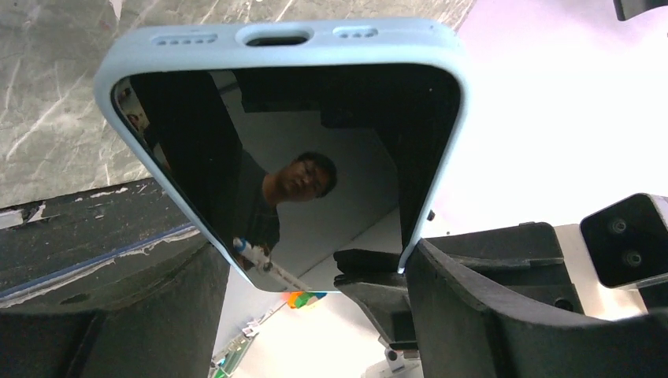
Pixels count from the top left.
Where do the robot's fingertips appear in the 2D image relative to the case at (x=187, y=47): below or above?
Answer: Below.
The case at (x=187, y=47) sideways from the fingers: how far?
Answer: Left by 2.0 centimeters.
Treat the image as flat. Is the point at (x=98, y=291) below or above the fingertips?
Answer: Below.
